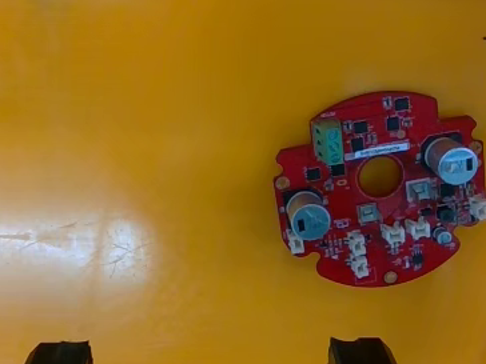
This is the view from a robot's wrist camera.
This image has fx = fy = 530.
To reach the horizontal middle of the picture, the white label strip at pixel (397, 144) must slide left.
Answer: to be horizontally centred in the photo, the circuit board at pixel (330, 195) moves left.
